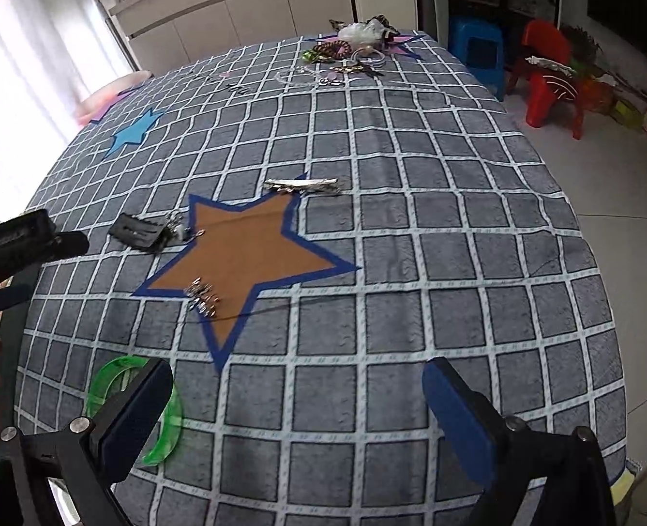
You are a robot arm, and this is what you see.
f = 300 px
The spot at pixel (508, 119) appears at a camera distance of 25.8 cm.
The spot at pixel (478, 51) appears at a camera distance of 108.3 cm.
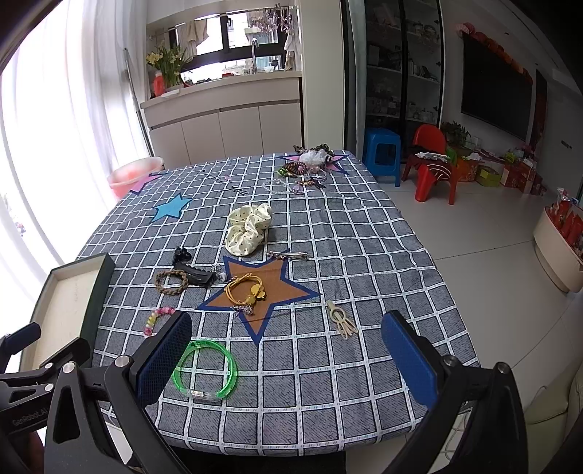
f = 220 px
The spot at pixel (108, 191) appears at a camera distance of 89.9 cm.
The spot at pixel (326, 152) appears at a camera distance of 55.2 cm.
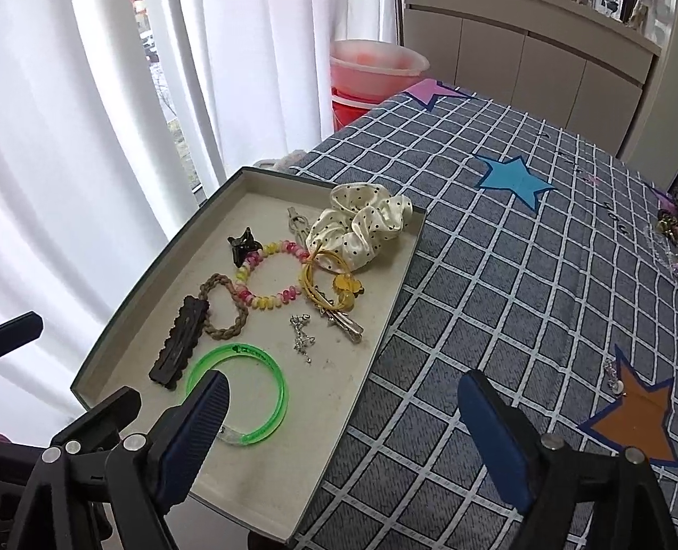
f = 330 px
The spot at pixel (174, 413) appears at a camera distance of 8.4 cm.
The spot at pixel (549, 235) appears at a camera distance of 32.2 cm.
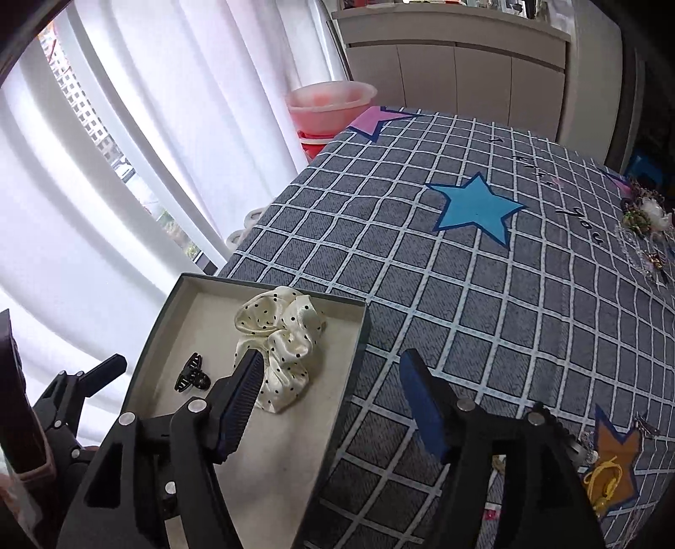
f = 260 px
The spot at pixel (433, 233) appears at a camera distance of 25.3 cm.
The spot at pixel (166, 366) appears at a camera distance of 23.8 cm.
